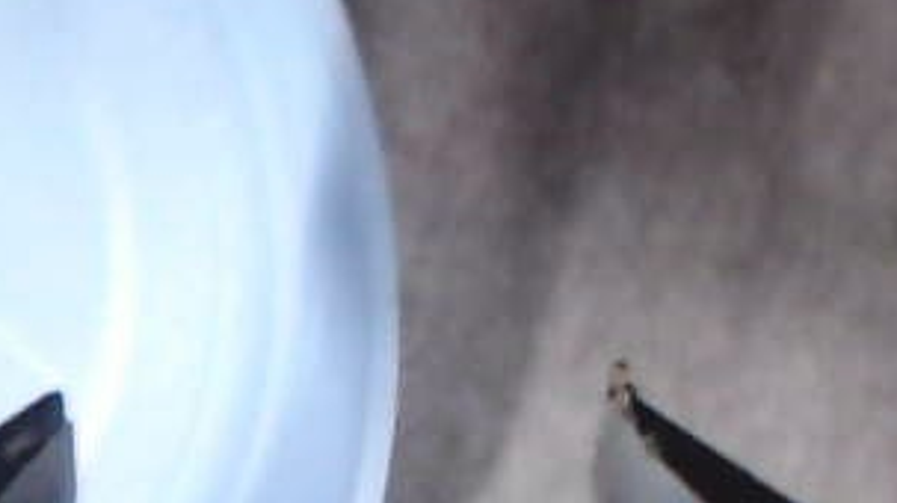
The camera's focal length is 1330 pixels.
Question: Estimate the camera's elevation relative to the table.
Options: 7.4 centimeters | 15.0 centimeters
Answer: 15.0 centimeters

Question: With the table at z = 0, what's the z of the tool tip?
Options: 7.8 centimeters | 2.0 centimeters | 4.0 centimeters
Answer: 4.0 centimeters

